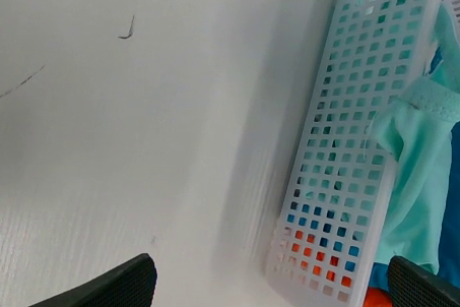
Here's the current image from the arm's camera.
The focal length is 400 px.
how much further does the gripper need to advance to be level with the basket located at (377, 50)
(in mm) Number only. 188
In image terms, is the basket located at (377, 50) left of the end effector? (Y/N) N
